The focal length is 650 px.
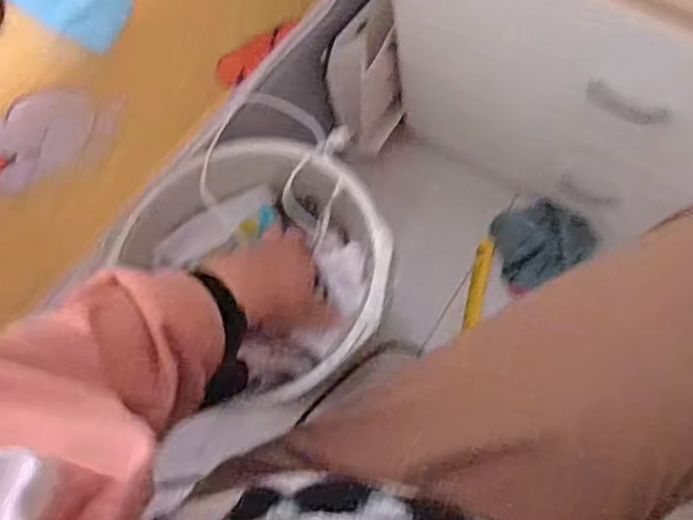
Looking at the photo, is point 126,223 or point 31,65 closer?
point 31,65

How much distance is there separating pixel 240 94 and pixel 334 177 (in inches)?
5.42

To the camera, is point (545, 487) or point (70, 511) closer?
point (70, 511)

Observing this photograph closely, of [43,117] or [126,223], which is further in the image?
[126,223]

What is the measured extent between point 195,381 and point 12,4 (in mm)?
284

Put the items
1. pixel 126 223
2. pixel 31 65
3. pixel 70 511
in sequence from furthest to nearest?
pixel 126 223 > pixel 31 65 > pixel 70 511

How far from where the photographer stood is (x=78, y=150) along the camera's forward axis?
0.553 meters

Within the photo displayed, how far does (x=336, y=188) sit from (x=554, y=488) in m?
0.346

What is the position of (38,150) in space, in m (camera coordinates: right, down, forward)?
(-0.225, -0.086, 0.523)

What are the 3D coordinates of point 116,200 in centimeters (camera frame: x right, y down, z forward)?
(-20.1, -5.8, 62.4)

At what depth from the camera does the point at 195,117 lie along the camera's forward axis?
64.1 centimetres

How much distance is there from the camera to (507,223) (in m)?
0.841

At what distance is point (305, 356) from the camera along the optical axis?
25.99 inches

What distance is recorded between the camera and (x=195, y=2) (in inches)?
21.95

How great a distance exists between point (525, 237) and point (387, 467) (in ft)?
1.591

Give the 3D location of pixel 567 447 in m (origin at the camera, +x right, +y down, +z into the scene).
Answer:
(0.129, 0.106, 0.376)

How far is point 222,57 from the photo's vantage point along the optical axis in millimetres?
623

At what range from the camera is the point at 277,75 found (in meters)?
0.697

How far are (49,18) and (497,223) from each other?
567mm

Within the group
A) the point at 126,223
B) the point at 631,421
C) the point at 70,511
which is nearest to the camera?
the point at 70,511

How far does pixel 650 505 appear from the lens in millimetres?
388

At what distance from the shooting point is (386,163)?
0.865 m

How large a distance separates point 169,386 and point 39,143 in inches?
8.78
